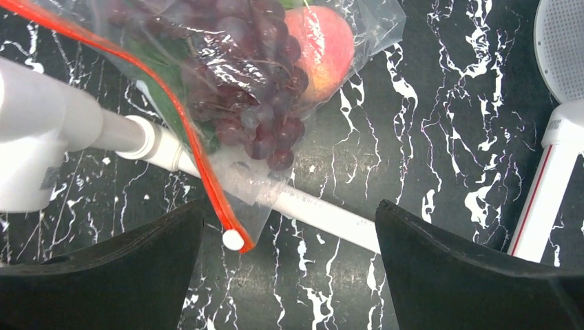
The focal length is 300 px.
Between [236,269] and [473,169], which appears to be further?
[473,169]

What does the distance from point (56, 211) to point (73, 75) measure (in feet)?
0.407

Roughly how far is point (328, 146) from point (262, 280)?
142 millimetres

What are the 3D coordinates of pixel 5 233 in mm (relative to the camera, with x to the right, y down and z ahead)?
(-254, 58, 262)

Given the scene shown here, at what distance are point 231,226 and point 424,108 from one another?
221 mm

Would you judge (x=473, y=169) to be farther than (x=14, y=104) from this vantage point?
Yes

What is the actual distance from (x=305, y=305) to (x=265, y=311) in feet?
0.126

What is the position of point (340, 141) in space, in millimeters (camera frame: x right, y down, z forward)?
(47, -25, 290)

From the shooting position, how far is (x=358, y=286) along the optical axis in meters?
0.290

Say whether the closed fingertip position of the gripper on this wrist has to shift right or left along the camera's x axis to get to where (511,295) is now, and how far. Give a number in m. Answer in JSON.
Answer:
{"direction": "right", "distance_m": 0.044}

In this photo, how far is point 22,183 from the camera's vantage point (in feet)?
0.392

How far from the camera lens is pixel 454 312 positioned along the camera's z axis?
0.253 feet

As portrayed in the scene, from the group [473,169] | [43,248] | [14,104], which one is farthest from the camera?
[473,169]

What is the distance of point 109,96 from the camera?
0.887 ft

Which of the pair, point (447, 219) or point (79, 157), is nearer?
point (79, 157)

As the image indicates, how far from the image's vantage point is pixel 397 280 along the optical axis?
0.119 m

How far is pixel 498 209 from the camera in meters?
0.304

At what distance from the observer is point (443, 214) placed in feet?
0.979

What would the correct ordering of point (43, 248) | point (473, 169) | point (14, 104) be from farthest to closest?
1. point (473, 169)
2. point (43, 248)
3. point (14, 104)

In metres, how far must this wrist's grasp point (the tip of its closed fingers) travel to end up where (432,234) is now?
0.069

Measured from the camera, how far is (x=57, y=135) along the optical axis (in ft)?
0.424

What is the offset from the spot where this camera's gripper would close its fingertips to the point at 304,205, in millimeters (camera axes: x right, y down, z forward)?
(12, 14, 112)

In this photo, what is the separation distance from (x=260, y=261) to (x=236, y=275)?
0.084 ft

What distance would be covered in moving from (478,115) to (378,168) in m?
0.120

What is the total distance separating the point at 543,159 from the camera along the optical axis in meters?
0.291

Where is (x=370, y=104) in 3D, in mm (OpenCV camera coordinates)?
(76, -62, 293)

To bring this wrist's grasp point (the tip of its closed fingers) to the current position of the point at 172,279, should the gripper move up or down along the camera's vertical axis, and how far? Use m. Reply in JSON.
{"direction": "down", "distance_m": 0.022}
